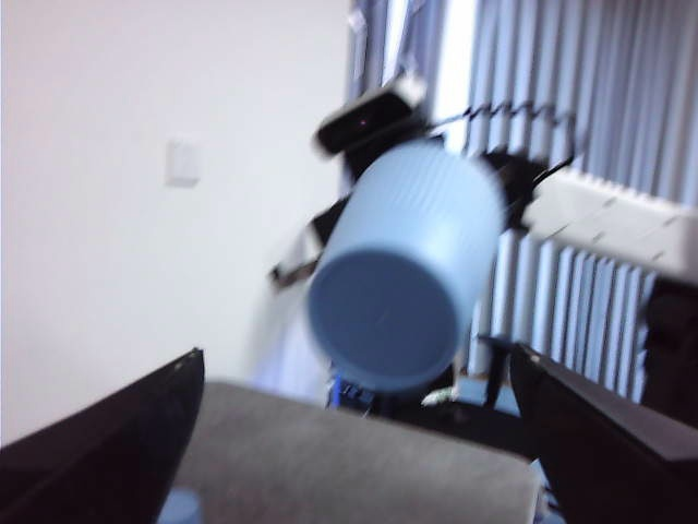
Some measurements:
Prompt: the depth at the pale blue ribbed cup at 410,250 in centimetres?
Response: 18.1

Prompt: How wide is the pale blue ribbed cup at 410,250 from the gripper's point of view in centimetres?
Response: 6.5

